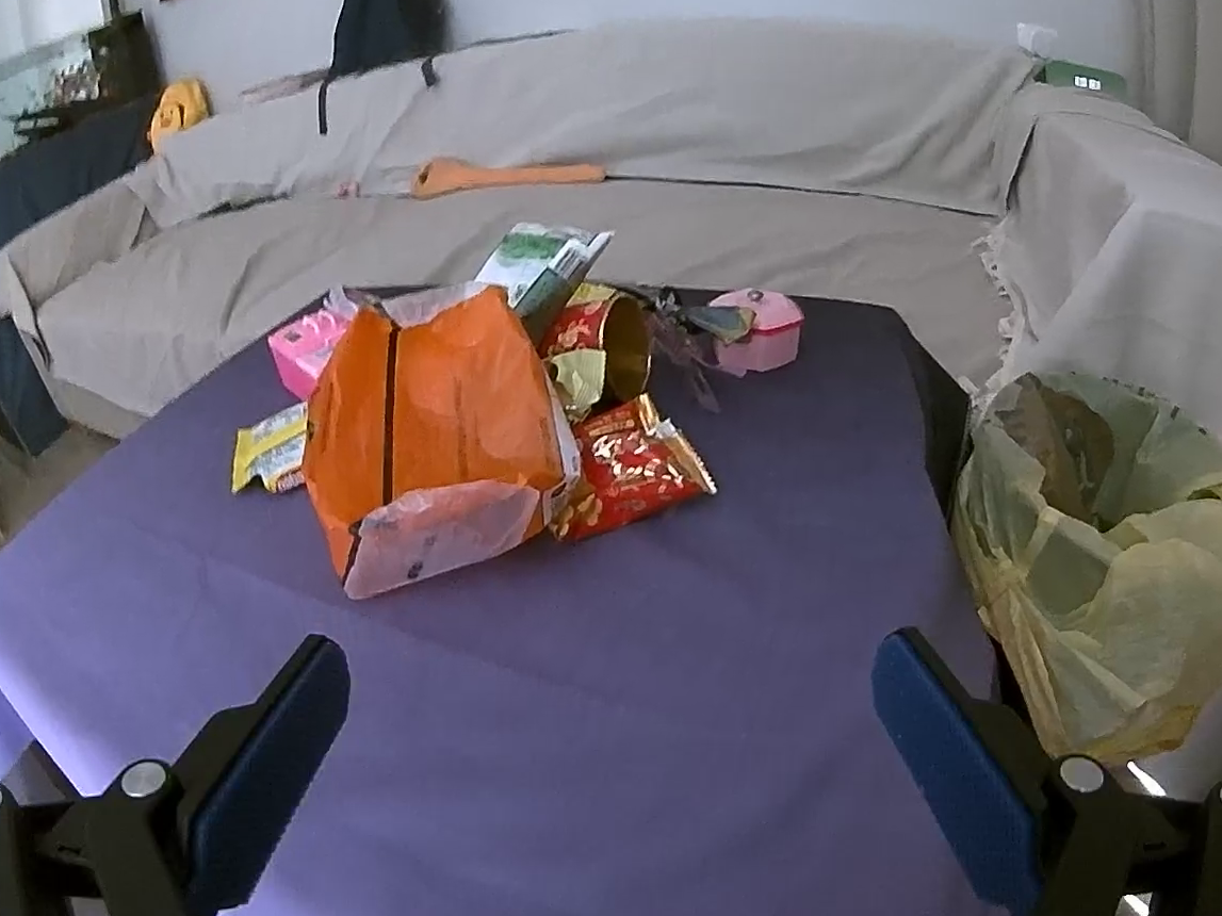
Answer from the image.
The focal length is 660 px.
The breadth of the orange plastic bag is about 124 millimetres.
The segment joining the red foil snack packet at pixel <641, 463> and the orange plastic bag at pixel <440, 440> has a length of 99 millimetres.
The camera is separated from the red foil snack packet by 324 millimetres.
